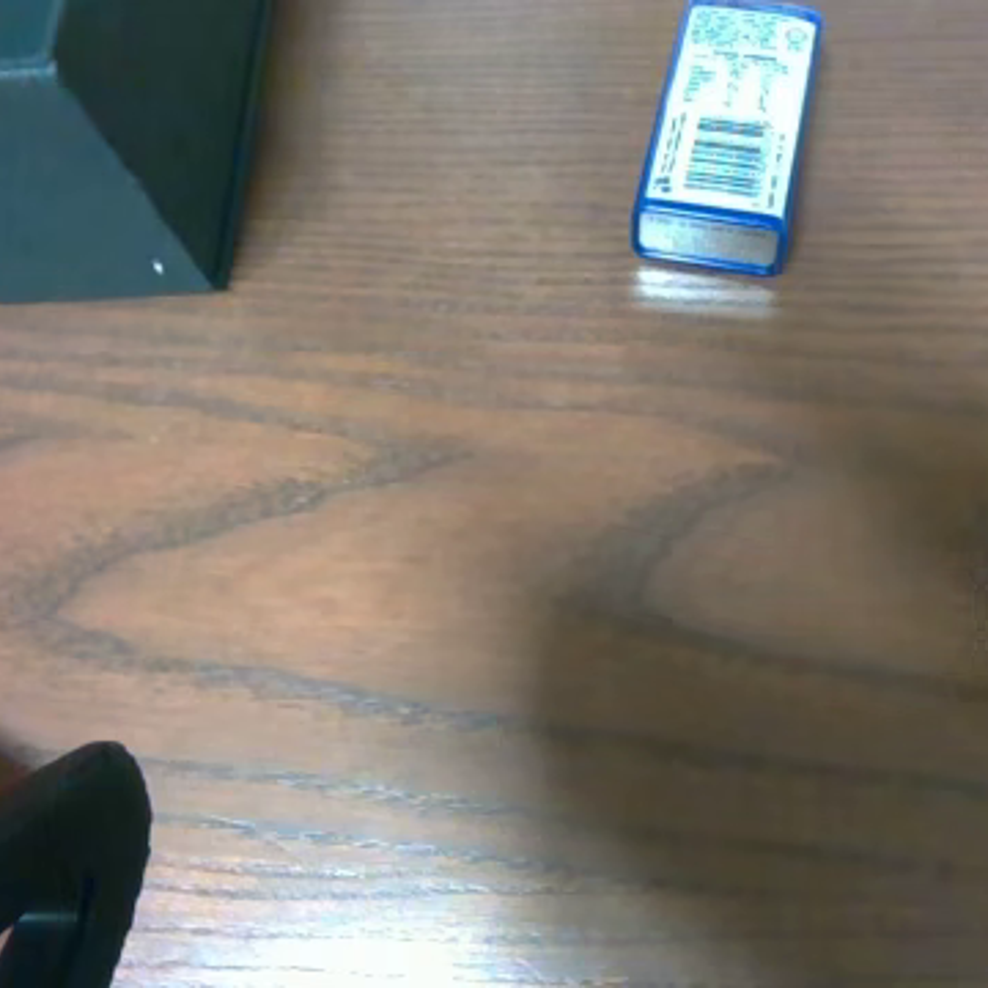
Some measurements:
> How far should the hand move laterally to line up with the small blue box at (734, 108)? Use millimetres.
right 40 mm
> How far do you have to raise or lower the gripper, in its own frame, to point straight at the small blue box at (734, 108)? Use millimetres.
up 65 mm
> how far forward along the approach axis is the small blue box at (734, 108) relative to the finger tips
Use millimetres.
181 mm
